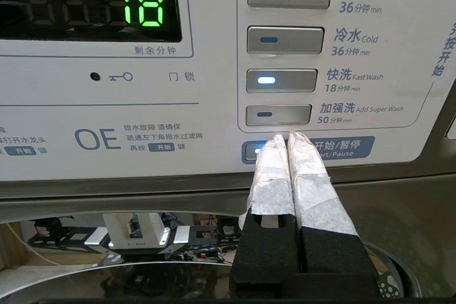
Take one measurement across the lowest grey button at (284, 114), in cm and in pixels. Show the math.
Real size ≈ 3.0 cm
Edges: (245, 115), (309, 114)
Apparent size = √((309 - 245)² + (115 - 114)²) = 64 px
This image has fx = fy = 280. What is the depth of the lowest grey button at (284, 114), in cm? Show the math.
Depth = focal length · real size / apparent size = 280 · 3.0 / 64 = 13.1 cm
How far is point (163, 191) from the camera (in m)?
0.142
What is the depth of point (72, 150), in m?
0.122
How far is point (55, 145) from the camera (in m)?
0.120
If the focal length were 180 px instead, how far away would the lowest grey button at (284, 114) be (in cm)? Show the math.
Depth = focal length · real size / apparent size = 180 · 3.0 / 64 = 8.4 cm
